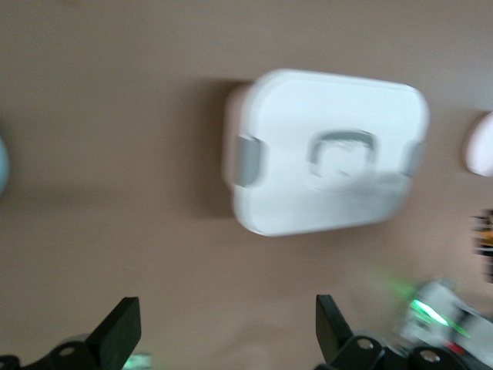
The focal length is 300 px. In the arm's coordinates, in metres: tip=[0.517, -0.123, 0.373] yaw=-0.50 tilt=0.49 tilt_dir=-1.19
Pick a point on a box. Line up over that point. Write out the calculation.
Box: pixel (323, 154)
Going straight down, the gripper lands at: (154, 145)
Offset right in the image ≈ 0.226 m
Offset up in the image ≈ -0.004 m
Image right, in the arm's axes = (cos(yaw), sin(yaw)) = (cos(-0.50), sin(-0.50)) = (0.878, -0.479)
Image up, in the arm's axes = (-sin(yaw), cos(yaw)) = (0.479, 0.878)
Move = offset right × image right + offset up × image up = 0.226 × (0.878, -0.479) + (-0.004) × (0.479, 0.878) = (0.197, -0.112) m
New position = tip + move = (0.517, -0.123) + (0.197, -0.112) = (0.714, -0.235) m
Length of the move = √(0.197² + (-0.112)²) = 0.227 m
Lined up before the move (within 0.02 m)? 0.227 ≥ 0.02, so no
